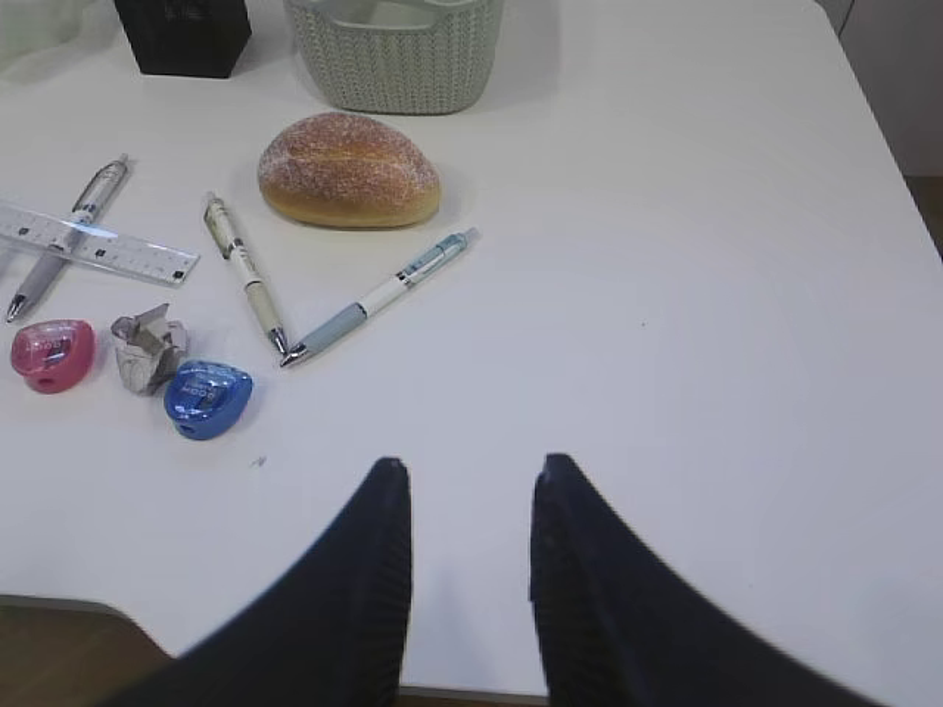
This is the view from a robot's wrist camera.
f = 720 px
- On which side should I place a label so it sits over the pink sharpener, left or right?
= left
- If the camera were rotated 180 degrees about its viewing axis, would the pink sharpener appear to the right of the gripper?
= yes
